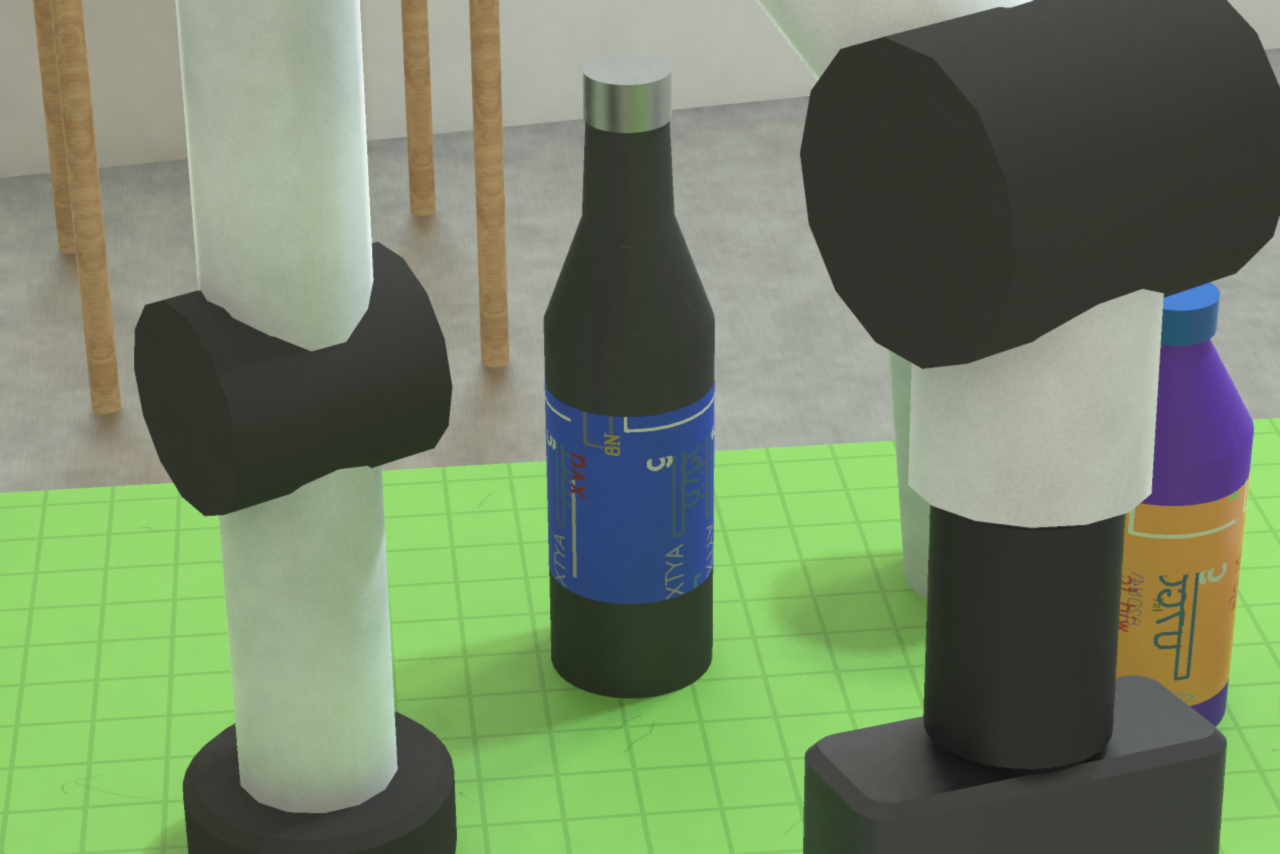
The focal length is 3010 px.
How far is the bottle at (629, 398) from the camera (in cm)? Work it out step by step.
Actual size ~ 23.6 cm
Edge pixels: (629, 53), (629, 698)
Size in pixels = 698 - 53 = 645 px
Distance from the camera = focal length * actual size / size in pixels = 3010 * 23.6 / 645 = 110.1 cm
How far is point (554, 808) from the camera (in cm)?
102.9
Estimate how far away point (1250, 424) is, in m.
1.03
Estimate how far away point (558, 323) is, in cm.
103.6
